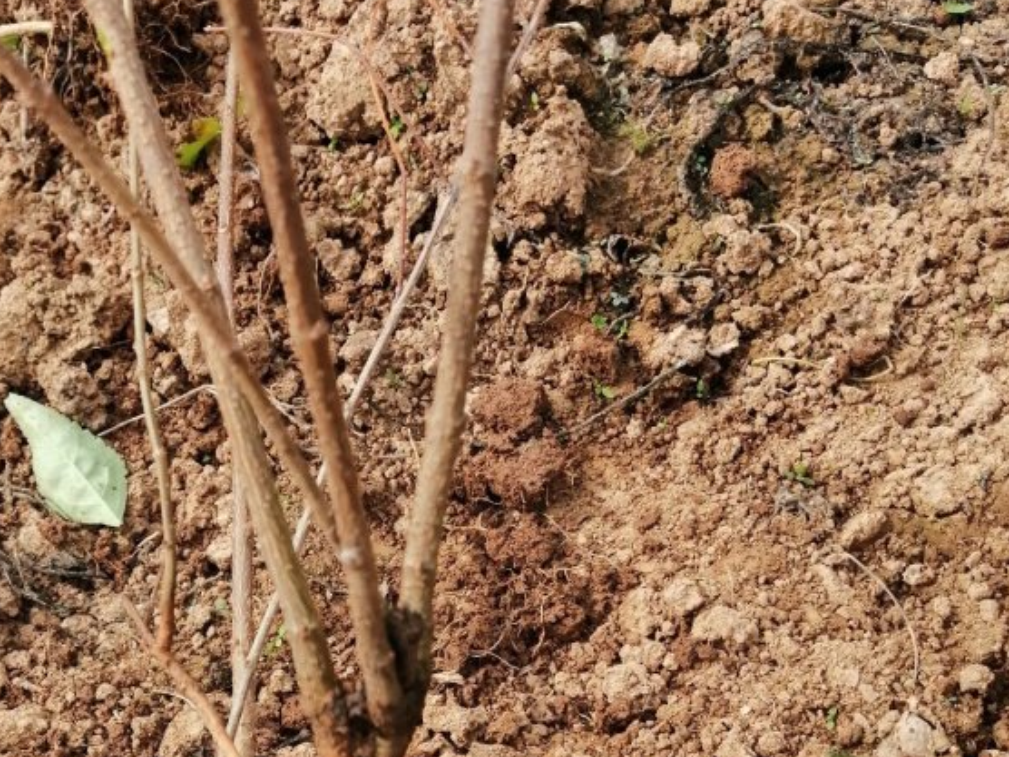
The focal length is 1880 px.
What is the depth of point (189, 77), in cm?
91.0
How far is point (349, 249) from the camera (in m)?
0.86
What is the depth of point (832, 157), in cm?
84.5
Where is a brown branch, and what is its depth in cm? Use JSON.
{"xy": [137, 242], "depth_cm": 68.3}
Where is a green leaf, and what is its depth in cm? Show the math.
Pixel: (69, 465)
Edge pixels: (11, 393), (118, 523)
Apparent size = √((118 - 11)² + (523 - 393)²) = 168 px
True size ≈ 7.2 cm
Distance from the camera = focal length · true size / apparent size = 1880 · 7.2 / 168 = 80.6 cm
